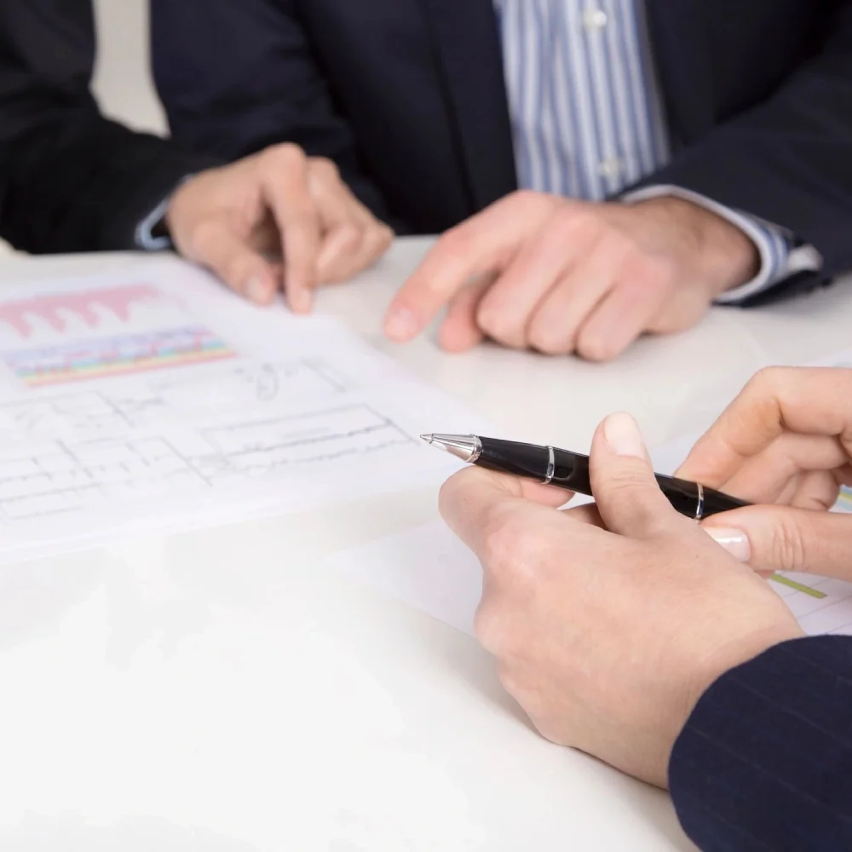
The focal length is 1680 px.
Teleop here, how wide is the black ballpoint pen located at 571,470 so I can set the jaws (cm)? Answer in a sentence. For the black ballpoint pen located at 571,470, the width is 1.4 centimetres.
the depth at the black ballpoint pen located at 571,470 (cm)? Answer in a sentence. The distance from the camera to the black ballpoint pen located at 571,470 is 63.5 centimetres.
